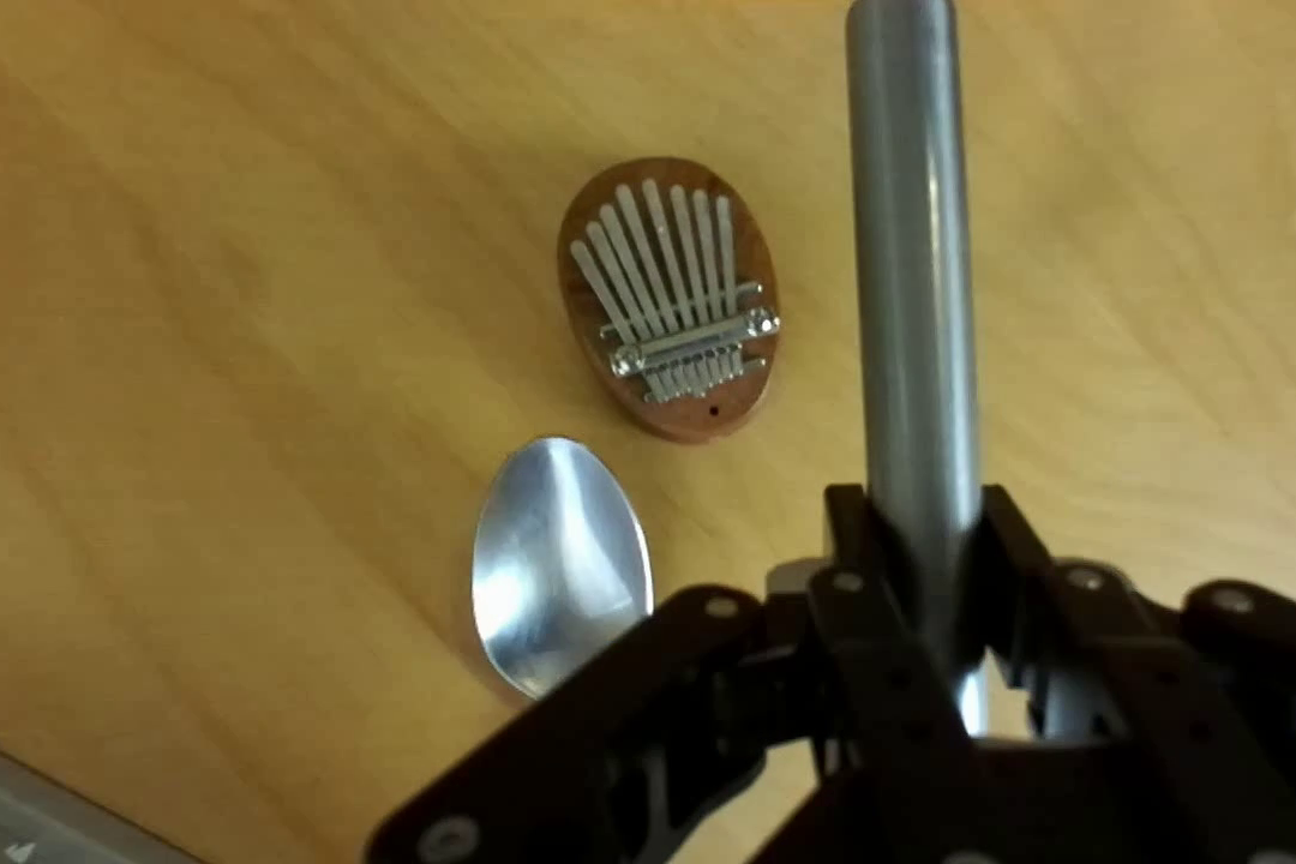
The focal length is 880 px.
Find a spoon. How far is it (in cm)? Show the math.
Position in the image: (562, 559)
Endpoints: (474, 616), (626, 498)
Apparent size = √((626 − 474)² + (616 − 498)²) = 192 px
Real size ≈ 4.5 cm
Distance from the camera = focal length × real size ÷ apparent size = 880 × 4.5 ÷ 192 = 20.6 cm
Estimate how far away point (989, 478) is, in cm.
23.5
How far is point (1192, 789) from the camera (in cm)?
7.8
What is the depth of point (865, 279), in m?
0.148
